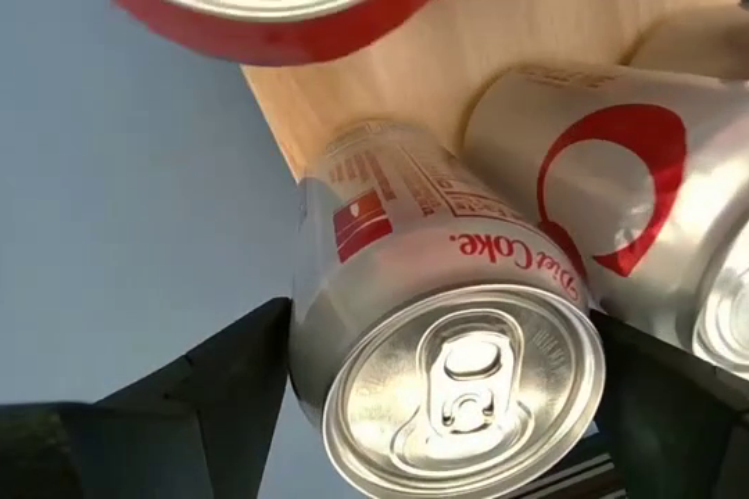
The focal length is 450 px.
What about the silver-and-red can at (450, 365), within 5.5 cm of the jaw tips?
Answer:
Yes
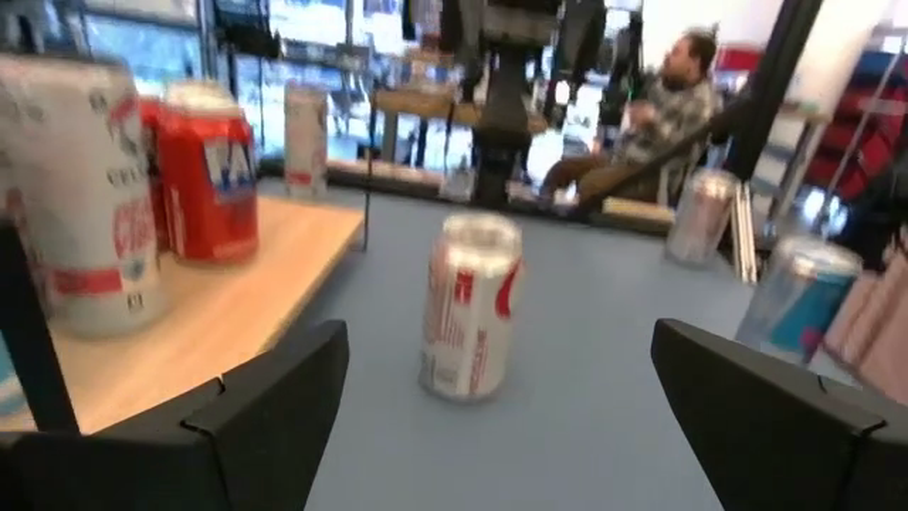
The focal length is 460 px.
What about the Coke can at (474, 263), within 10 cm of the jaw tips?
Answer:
No
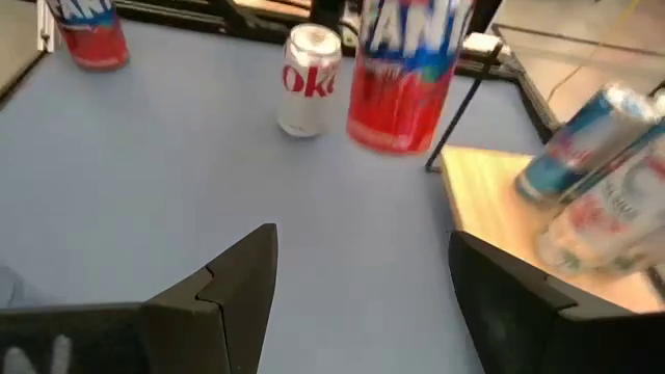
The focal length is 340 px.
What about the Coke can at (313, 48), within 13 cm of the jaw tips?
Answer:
No
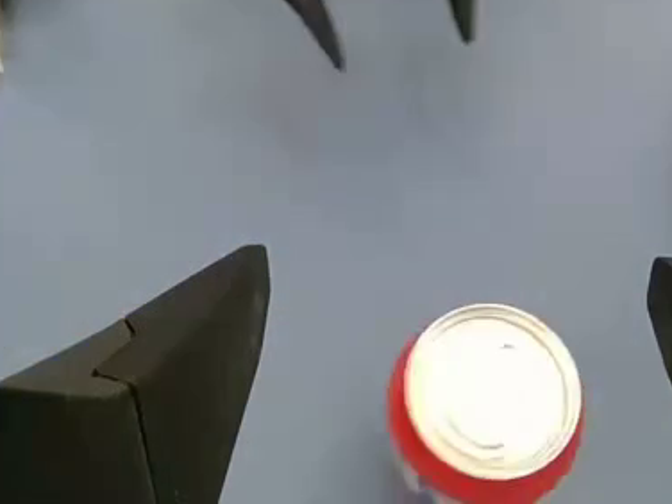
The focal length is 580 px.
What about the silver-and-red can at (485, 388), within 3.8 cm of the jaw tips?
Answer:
No
